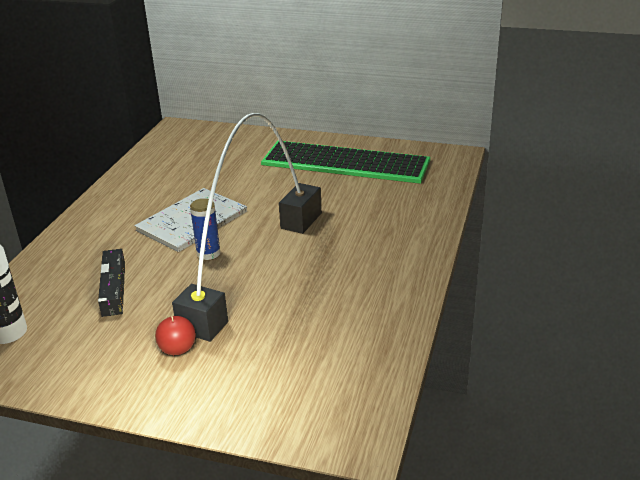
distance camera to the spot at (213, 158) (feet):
7.2
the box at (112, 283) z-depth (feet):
5.4
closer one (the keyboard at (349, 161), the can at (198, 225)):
can
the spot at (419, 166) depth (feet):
6.8
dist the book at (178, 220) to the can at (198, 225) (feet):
0.6
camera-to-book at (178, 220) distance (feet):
6.2
